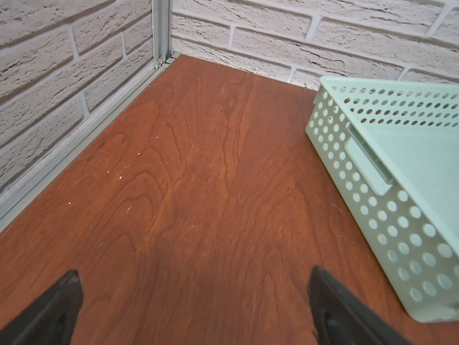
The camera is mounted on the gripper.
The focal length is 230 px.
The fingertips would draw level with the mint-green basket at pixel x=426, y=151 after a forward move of 239 mm.
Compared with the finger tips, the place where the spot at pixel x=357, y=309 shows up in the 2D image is lower.
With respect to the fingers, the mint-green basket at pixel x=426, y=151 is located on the right.
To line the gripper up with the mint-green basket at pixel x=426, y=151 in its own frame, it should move 341 mm to the right and 79 mm down.
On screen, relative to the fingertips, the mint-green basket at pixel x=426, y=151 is higher.
